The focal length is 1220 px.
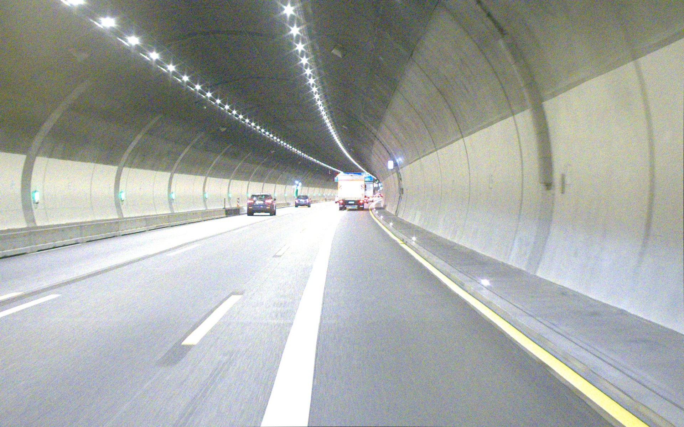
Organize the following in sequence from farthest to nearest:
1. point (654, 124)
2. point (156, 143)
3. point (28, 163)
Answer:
point (156, 143) > point (28, 163) > point (654, 124)

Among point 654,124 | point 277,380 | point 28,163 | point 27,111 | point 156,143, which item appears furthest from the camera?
point 156,143

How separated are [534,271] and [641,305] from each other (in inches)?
294

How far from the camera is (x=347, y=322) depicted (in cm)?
1451

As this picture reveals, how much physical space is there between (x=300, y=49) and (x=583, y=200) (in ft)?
120

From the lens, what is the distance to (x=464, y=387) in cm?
972

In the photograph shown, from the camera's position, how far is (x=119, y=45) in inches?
1850

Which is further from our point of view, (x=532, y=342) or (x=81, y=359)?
(x=532, y=342)

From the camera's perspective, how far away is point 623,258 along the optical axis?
619 inches

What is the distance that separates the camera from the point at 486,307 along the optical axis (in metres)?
16.5

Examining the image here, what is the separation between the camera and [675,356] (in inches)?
423

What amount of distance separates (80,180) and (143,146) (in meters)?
12.8

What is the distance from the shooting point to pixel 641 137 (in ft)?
49.9

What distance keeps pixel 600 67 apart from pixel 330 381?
8.18m

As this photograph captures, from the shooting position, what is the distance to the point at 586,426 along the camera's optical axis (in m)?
8.07

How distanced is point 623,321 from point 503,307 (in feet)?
9.43

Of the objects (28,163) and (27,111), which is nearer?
(27,111)

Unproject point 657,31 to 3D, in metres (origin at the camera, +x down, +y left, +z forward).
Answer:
(-1.95, -3.52, 13.49)

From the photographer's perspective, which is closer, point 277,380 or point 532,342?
point 277,380

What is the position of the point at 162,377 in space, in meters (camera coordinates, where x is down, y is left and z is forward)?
(1.39, 1.48, 10.18)

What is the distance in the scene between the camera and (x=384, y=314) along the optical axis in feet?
50.7

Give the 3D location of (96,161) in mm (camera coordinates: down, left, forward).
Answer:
(-2399, 12256, 61410)

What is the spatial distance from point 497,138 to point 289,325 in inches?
629
